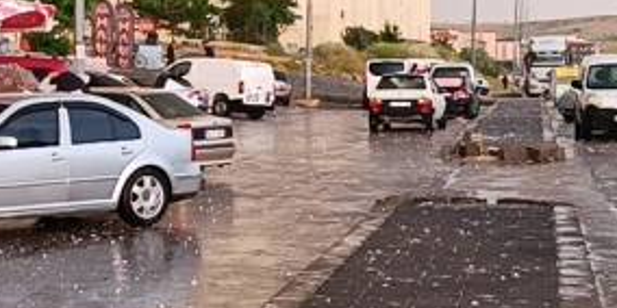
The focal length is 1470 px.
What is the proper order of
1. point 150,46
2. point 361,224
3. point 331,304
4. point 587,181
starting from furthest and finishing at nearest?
point 150,46
point 587,181
point 361,224
point 331,304

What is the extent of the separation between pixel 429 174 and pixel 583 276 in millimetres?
11823

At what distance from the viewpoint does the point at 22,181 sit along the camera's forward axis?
1428 cm

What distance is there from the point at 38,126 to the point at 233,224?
2.61 meters

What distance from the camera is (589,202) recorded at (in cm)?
1882

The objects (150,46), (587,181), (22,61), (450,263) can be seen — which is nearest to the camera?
(450,263)

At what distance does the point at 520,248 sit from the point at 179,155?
4.17m

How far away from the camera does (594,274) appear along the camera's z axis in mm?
12194

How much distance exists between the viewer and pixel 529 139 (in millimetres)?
31106

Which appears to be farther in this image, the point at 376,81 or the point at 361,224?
the point at 376,81

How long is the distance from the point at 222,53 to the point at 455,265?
62885 millimetres

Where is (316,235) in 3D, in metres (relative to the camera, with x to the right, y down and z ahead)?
(0.08, 0.84, 15.09)

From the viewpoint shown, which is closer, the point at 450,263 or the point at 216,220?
the point at 450,263

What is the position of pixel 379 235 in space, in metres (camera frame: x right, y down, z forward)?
(0.68, 0.79, 14.31)

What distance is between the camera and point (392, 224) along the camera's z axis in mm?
15321

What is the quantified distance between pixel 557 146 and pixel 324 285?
17.9 meters

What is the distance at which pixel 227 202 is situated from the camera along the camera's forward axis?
60.9 feet

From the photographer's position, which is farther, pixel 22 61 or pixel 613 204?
pixel 22 61

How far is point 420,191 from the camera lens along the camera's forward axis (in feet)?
66.2

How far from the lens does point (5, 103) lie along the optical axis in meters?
14.7

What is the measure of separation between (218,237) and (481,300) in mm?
4862

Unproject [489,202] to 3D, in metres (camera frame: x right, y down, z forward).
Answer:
(2.19, 0.60, 18.04)

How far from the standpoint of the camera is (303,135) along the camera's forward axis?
36.3 metres
